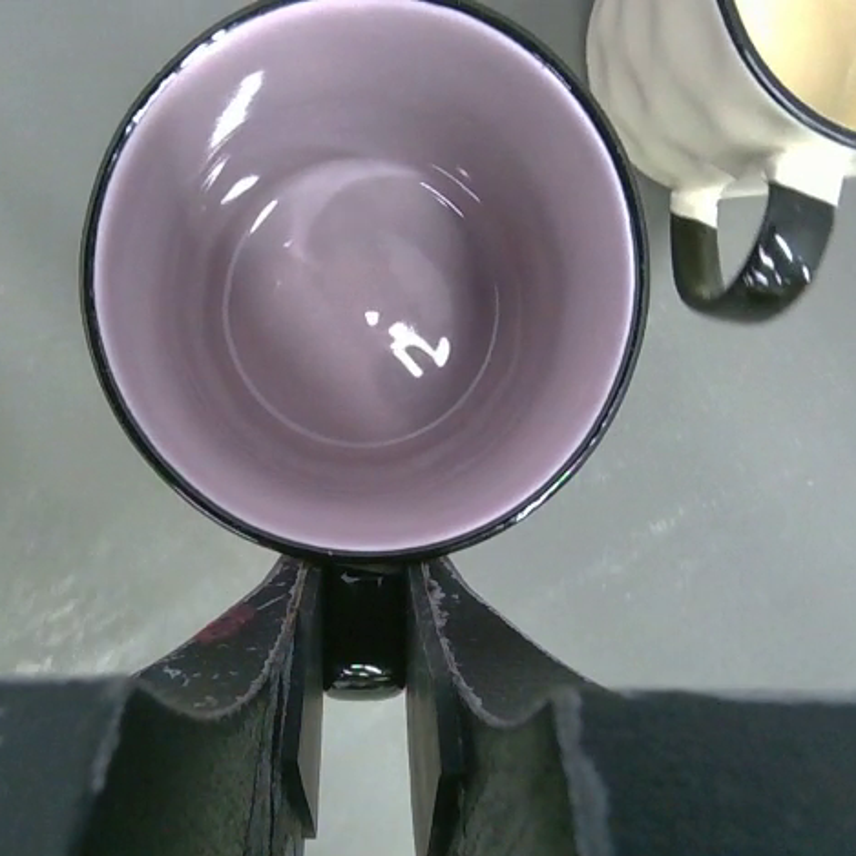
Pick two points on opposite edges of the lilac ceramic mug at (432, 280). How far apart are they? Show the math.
Actual size ≈ 8.2 cm
Opposite edges: (83, 280), (645, 280)
Size in pixels = 645 - 83 = 562 px
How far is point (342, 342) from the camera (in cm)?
13.7
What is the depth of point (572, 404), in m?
0.115
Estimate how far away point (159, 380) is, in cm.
11.2
